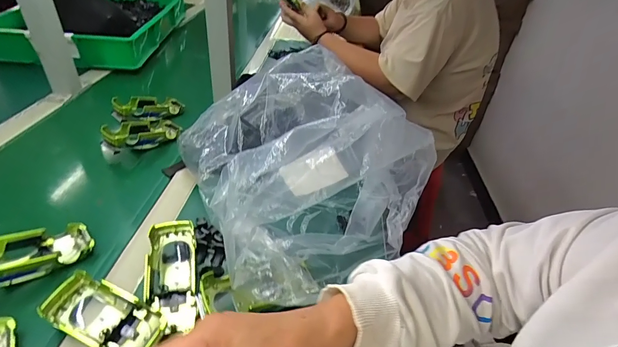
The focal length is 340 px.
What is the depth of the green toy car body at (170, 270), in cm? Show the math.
Opposite edges: (168, 221), (171, 334)
Physical size ≈ 13.1 cm
Size in pixels = √((171 - 168)² + (334 - 221)²) = 113 px
Depth = focal length × physical size / size in pixels = 340 × 13.1 / 113 = 39.4 cm
